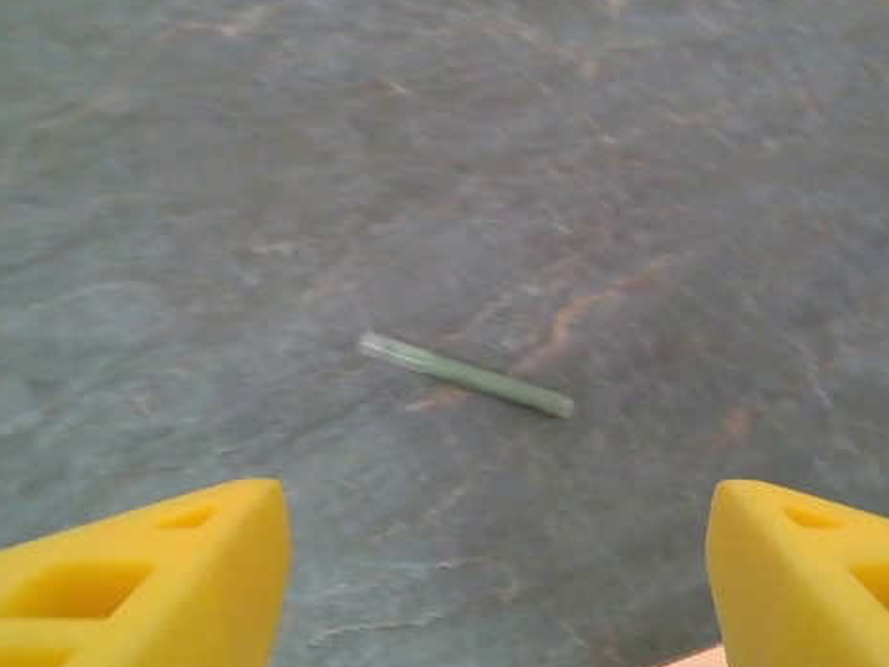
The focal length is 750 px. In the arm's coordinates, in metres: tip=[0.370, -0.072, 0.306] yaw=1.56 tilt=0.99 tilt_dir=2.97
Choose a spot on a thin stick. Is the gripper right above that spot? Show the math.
Thin stick: at (463, 375)
Spot straight below the gripper: (355, 625)
Offset right in the image ≈ 0.049 m
Offset up in the image ≈ 0.122 m
Image right, in the arm's axes = (cos(yaw), sin(yaw)) = (cos(1.56), sin(1.56)) = (0.011, 1.000)
Image up, in the arm's axes = (-sin(yaw), cos(yaw)) = (-1.000, 0.011)
Move = offset right × image right + offset up × image up = 0.049 × (0.011, 1.000) + 0.122 × (-1.000, 0.011) = (-0.121, 0.050) m
Target = tip + move = (0.370, -0.072) + (-0.121, 0.050) = (0.249, -0.022) m
Distance to move = √((-0.121)² + 0.050²) = 0.131 m
Lined up (within 0.02 m)? 0.131 ≥ 0.02, so no
